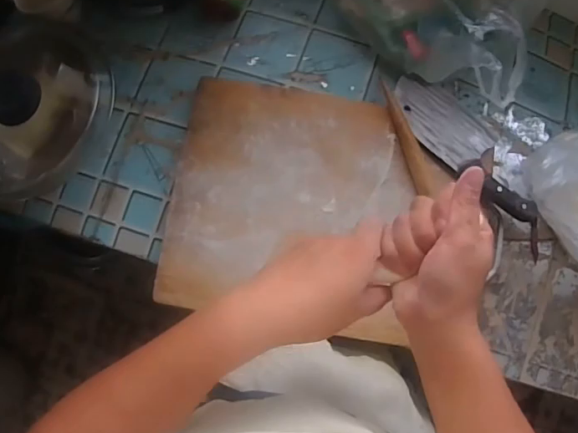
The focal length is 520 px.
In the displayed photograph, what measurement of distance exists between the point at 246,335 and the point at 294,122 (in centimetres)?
38.2

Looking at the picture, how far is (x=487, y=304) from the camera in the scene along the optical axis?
638 mm

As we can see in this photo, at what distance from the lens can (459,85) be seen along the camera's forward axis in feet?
2.288

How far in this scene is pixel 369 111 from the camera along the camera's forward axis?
649 millimetres

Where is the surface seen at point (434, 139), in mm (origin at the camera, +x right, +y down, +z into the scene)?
(185, -101, 641)

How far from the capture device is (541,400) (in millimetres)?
1326

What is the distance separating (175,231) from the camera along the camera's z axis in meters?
0.619

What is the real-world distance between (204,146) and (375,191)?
0.721 feet

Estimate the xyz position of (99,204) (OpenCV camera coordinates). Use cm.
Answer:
(-25.0, -2.0, 65.2)

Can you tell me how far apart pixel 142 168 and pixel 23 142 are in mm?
178

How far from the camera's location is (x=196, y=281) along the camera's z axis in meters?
0.610

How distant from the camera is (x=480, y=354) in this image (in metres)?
0.331

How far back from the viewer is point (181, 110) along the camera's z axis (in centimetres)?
67.9

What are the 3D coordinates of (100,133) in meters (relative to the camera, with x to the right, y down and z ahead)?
(-0.253, -0.116, 0.660)

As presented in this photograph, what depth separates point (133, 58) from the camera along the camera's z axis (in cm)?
67.8
